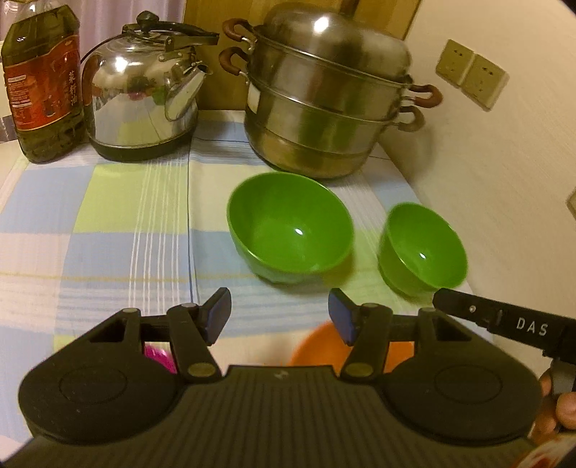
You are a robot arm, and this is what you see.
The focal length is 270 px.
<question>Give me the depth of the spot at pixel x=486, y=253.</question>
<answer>approximately 38 cm</answer>
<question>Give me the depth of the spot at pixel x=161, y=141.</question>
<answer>approximately 41 cm</answer>
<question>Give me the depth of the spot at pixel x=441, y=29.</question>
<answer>approximately 39 cm</answer>
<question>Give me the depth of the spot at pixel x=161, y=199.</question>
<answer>approximately 38 cm</answer>
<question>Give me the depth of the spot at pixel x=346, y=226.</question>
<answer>approximately 32 cm</answer>
